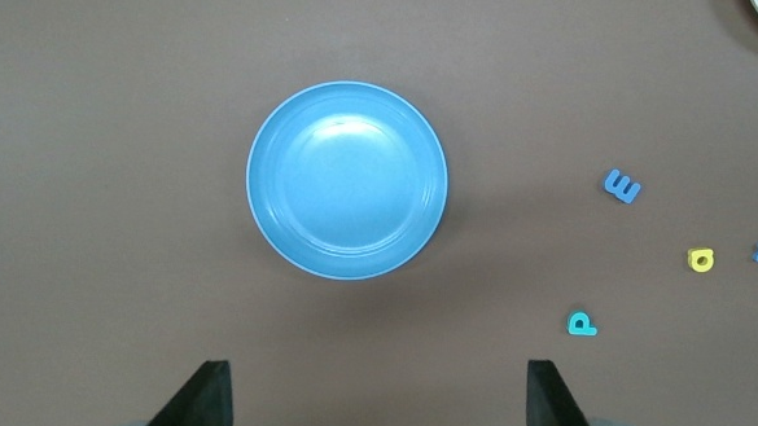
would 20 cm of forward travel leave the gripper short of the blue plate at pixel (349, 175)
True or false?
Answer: True.
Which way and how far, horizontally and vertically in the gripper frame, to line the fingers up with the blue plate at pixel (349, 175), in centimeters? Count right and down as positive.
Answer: (-5.4, -3.8)
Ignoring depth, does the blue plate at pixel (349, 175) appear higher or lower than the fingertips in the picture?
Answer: Higher.
